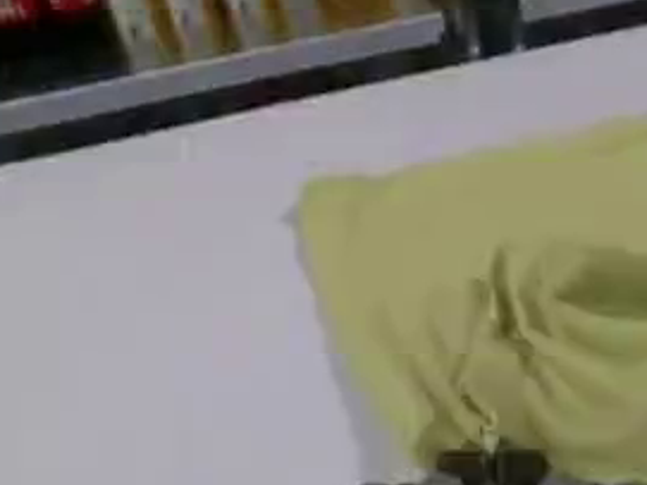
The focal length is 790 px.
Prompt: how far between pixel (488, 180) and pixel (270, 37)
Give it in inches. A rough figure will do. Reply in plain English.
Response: The real-world distance between pixel (488, 180) and pixel (270, 37) is approximately 30 inches.

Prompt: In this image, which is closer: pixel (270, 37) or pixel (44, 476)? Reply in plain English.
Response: Comparing pixel (270, 37) with pixel (44, 476), the nearer to the camera is pixel (44, 476).

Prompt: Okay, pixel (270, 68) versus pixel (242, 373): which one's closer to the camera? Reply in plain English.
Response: Pixel (270, 68) and pixel (242, 373) differ in depth, and the closer of them is pixel (242, 373).

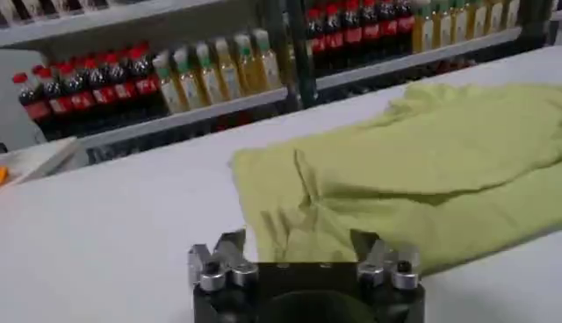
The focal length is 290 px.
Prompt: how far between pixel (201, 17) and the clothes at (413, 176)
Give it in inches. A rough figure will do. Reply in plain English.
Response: The real-world distance between pixel (201, 17) and the clothes at (413, 176) is approximately 47 inches.

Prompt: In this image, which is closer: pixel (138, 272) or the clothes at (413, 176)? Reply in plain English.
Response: Comparing pixel (138, 272) with the clothes at (413, 176), the nearer to the camera is pixel (138, 272).

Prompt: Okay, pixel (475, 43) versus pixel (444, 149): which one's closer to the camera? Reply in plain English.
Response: Pixel (475, 43) and pixel (444, 149) differ in depth, and the closer of them is pixel (444, 149).

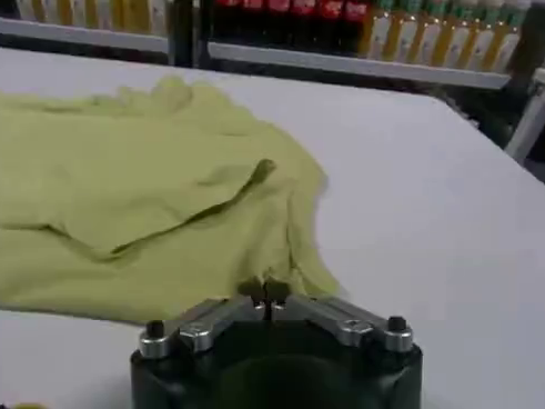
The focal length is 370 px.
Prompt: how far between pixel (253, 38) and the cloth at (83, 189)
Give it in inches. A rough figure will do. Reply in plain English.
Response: The real-world distance between pixel (253, 38) and the cloth at (83, 189) is approximately 36 inches.

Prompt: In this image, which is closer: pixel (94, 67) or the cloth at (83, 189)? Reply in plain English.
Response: Comparing pixel (94, 67) with the cloth at (83, 189), the nearer to the camera is the cloth at (83, 189).

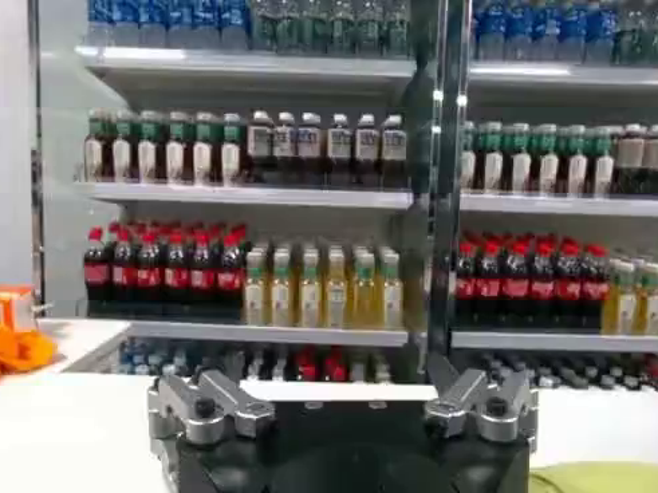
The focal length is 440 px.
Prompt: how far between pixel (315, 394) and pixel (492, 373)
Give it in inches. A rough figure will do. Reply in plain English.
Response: The real-world distance between pixel (315, 394) and pixel (492, 373) is approximately 34 inches.

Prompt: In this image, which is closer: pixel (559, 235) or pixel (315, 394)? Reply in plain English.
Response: Comparing pixel (559, 235) with pixel (315, 394), the nearer to the camera is pixel (315, 394).

